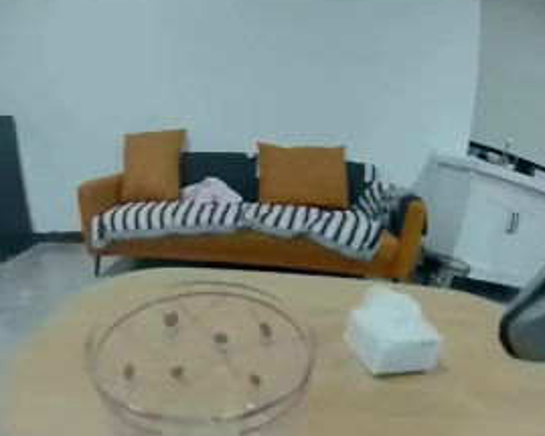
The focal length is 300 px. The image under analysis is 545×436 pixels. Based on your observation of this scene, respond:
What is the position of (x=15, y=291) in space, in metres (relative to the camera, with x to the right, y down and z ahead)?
(-1.405, 0.306, 1.303)

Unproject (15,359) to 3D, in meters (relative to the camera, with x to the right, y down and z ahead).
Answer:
(-0.342, 0.167, 0.287)

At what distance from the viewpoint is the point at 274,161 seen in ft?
6.004

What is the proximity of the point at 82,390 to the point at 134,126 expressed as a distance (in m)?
1.994

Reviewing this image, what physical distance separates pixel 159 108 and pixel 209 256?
3.579ft

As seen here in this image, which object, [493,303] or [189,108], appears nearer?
[493,303]

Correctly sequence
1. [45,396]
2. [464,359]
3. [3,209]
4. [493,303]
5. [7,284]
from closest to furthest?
[45,396] → [464,359] → [493,303] → [7,284] → [3,209]

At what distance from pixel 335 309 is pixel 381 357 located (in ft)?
0.571

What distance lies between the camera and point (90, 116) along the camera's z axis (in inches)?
75.61

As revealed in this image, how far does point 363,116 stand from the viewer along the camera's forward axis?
200.2 cm

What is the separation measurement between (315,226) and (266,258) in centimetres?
27.3

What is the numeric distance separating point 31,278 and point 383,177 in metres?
2.287

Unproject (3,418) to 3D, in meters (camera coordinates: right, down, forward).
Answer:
(-0.284, 0.192, 0.195)

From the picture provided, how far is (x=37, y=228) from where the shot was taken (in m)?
2.071

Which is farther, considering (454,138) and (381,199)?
(454,138)

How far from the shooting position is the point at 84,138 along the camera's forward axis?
76.78 inches

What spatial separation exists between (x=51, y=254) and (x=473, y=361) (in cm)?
238.3

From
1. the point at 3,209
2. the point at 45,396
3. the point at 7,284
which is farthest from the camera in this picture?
the point at 3,209

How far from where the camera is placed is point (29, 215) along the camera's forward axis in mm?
2036

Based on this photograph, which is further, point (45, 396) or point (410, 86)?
point (410, 86)

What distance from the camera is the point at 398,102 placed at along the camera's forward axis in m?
1.987

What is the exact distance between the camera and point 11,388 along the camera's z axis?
239mm

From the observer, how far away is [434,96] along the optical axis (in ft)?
6.504
